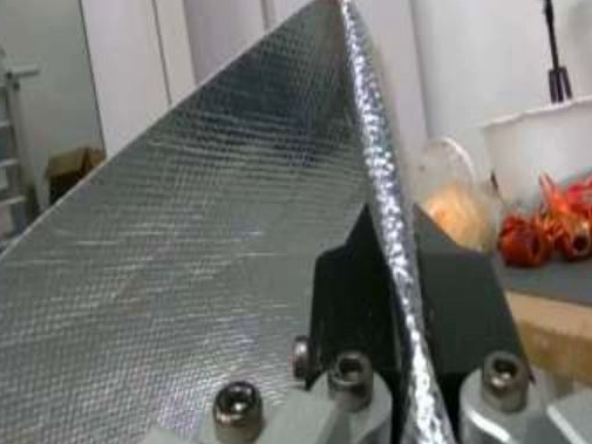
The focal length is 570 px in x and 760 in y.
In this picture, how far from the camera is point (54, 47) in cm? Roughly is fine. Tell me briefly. Maybe 514 cm.
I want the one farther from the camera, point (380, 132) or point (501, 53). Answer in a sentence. It would be point (501, 53).
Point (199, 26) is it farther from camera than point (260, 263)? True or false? true
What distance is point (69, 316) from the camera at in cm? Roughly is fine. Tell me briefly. Maybe 18 cm.
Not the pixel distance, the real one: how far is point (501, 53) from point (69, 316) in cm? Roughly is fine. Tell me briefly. Looks like 127 cm.
